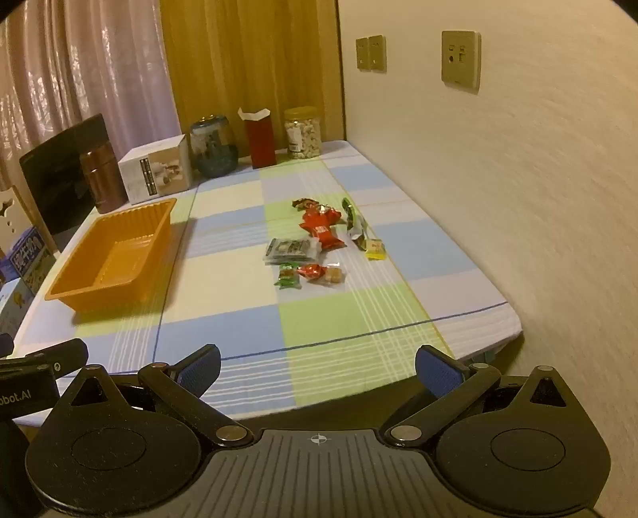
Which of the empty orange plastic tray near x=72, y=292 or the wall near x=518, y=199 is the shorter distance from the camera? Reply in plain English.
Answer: Pretty sure it's the wall.
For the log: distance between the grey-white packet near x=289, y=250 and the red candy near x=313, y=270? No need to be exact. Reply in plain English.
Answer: Somewhere around 0.06 m.
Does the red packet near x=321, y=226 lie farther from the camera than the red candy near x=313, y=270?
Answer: Yes
